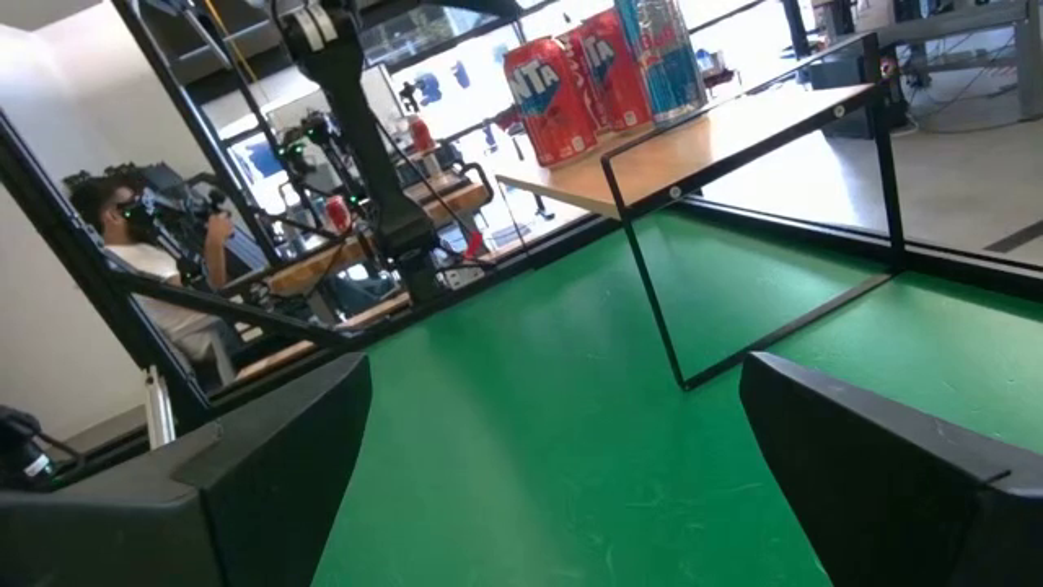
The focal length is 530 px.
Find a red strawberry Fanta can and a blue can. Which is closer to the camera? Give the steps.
Red strawberry Fanta can: pixel (541, 80), depth ≈ 51.6 cm
Blue can: pixel (672, 74), depth ≈ 46.8 cm
Depths: 46.8 < 51.6
Closer: blue can
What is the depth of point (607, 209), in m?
0.37
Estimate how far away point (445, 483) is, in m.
0.41
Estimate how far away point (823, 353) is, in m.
0.38
